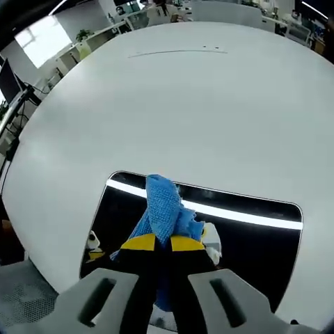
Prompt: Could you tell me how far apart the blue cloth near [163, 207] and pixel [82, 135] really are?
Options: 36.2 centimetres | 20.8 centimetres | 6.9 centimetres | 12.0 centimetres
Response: 20.8 centimetres

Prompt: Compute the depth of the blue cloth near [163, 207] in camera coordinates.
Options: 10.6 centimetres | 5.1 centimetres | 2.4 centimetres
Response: 10.6 centimetres

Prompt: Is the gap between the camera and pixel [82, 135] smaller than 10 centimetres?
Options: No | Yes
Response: No

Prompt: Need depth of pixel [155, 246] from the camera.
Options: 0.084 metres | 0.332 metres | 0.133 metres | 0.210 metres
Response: 0.084 metres

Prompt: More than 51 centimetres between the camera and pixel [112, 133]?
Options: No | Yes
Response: No

